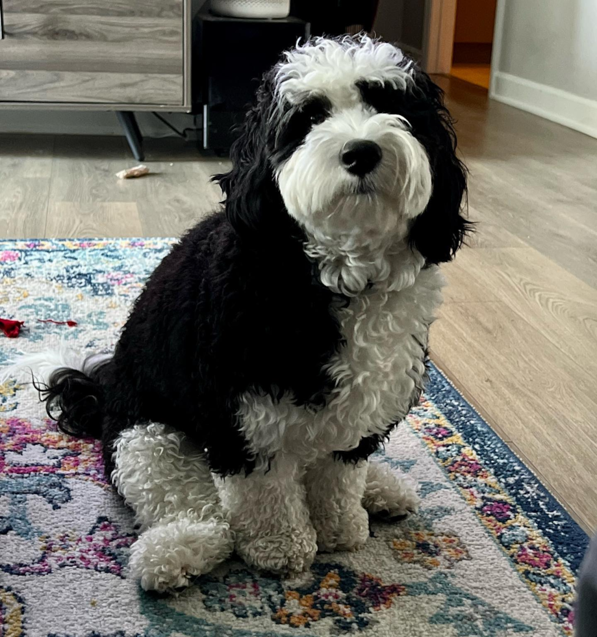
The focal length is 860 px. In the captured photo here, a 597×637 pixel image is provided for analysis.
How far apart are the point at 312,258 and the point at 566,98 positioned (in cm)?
367

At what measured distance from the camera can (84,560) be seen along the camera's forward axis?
1141mm

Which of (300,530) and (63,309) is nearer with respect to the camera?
(300,530)

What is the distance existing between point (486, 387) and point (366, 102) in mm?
873

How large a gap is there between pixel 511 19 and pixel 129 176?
2840 mm

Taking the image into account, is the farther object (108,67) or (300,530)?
(108,67)

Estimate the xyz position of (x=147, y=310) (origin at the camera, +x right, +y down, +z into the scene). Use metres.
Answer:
(-0.21, -0.01, 1.20)

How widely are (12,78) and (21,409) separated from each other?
1.91 meters

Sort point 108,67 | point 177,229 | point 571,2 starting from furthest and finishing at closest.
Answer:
point 571,2, point 108,67, point 177,229

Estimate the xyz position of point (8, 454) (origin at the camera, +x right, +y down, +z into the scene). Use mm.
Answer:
(-469, 220, 1383)

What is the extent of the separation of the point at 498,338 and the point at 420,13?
461 centimetres

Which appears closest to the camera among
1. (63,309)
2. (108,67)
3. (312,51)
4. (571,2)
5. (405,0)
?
(312,51)

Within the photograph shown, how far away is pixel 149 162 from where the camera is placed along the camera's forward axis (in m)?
3.30

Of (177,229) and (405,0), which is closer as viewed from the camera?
(177,229)

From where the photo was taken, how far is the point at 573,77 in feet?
14.0

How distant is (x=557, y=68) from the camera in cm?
440

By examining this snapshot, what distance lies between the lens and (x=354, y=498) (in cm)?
119

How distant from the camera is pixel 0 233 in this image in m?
2.42

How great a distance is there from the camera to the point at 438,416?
1.56 m

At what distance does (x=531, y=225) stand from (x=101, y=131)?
6.37 feet

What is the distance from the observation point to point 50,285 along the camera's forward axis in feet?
6.70

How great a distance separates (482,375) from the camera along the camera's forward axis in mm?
1731

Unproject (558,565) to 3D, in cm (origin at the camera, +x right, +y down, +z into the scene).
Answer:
(36, 34, 117)
